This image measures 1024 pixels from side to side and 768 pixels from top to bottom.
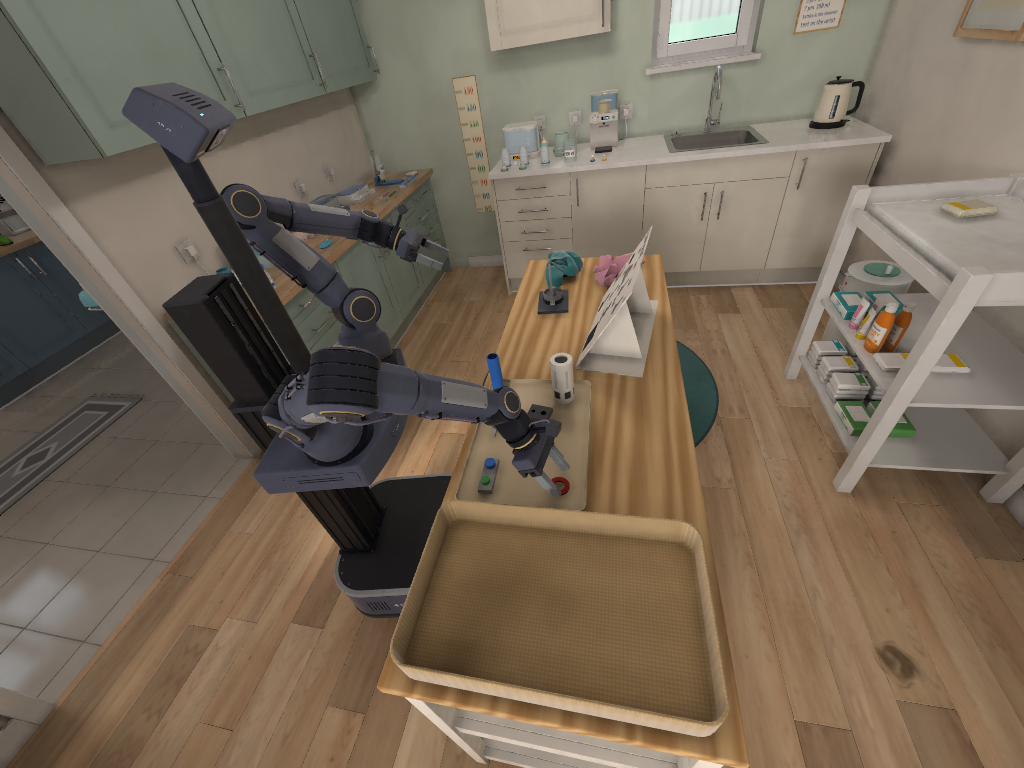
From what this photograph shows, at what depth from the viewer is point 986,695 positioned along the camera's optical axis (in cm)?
116.5

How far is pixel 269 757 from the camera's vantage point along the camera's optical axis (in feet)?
4.193

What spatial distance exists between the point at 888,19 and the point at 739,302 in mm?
1647

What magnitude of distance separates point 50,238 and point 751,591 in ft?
9.161

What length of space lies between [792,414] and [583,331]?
4.348ft

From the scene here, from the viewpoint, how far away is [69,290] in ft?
10.982

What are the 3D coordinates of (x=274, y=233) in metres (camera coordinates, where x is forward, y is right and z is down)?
(0.977, -0.558, -0.354)

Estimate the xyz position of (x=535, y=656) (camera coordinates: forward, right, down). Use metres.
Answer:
(0.683, 0.039, 0.447)

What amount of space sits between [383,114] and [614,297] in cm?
286.0

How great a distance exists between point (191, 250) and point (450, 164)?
2.008 m

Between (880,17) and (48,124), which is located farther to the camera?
(880,17)

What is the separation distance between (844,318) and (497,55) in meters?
2.608

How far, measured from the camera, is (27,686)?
1.534 m

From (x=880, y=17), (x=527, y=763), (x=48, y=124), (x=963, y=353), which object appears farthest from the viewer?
(x=880, y=17)

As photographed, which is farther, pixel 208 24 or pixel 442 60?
pixel 442 60

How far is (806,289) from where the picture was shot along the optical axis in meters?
2.794

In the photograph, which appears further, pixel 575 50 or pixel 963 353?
pixel 575 50

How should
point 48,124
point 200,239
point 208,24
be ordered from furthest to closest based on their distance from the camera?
point 200,239 → point 208,24 → point 48,124

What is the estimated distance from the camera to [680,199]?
8.510ft

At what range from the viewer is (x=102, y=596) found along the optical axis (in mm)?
1772

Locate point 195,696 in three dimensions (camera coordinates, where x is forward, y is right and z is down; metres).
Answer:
(1.433, -1.091, 1.077)

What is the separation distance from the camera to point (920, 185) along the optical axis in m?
1.547

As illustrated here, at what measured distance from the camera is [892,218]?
4.838ft
